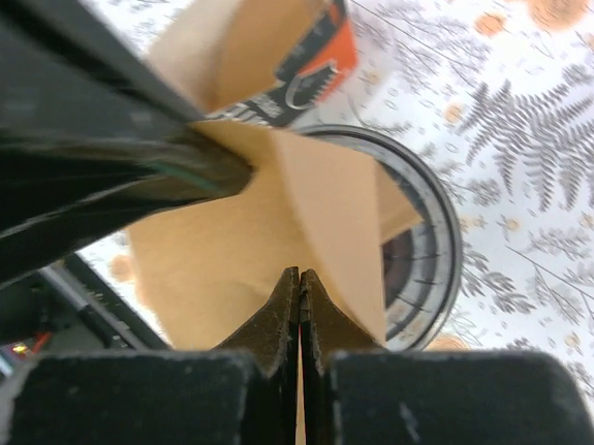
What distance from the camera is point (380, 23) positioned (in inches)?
14.43

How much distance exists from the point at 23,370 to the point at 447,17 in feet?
1.326

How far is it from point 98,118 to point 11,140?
1.6 cm

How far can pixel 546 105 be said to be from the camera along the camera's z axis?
33.5cm

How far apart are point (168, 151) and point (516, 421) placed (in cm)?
7.2

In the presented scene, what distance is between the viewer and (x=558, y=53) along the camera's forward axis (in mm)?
334

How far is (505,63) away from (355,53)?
12.8 centimetres

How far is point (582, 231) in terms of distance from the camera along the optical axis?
1.074ft

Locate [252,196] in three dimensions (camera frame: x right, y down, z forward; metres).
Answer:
(-0.014, -0.008, 0.133)

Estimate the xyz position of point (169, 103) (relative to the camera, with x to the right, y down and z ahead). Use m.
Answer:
(-0.027, -0.025, 0.086)

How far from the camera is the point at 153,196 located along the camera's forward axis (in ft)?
0.346

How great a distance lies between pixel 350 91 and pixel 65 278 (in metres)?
0.356

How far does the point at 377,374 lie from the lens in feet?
0.107

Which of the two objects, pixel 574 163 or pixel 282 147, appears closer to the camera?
pixel 282 147

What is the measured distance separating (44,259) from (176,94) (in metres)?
0.050

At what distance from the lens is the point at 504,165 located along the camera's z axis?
342 mm

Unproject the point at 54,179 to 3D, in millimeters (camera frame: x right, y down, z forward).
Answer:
(-47, -8, 79)

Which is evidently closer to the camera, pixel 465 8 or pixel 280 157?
pixel 280 157

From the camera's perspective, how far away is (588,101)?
328 millimetres

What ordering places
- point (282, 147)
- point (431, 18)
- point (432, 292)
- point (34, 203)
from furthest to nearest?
point (431, 18)
point (432, 292)
point (282, 147)
point (34, 203)

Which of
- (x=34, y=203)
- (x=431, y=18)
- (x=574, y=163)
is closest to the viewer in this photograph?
(x=34, y=203)

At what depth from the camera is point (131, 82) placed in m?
0.076

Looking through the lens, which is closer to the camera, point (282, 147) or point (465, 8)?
point (282, 147)
